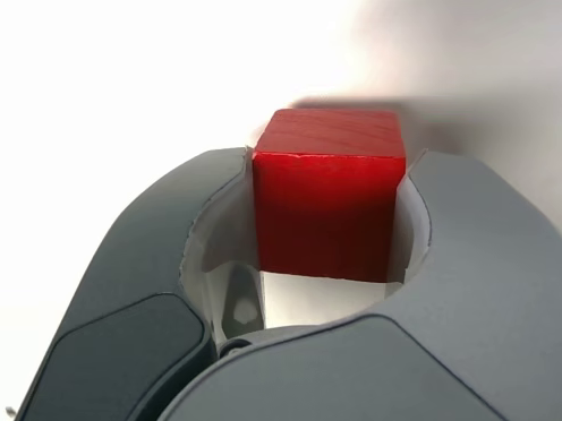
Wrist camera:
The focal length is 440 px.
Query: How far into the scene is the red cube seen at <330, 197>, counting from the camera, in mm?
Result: 117 millimetres
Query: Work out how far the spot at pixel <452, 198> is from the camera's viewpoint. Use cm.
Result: 8.8 centimetres
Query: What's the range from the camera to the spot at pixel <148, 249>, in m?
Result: 0.084 metres
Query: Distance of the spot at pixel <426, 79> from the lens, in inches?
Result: 6.2 inches
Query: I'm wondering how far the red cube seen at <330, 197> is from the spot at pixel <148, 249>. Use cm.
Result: 5.2 centimetres
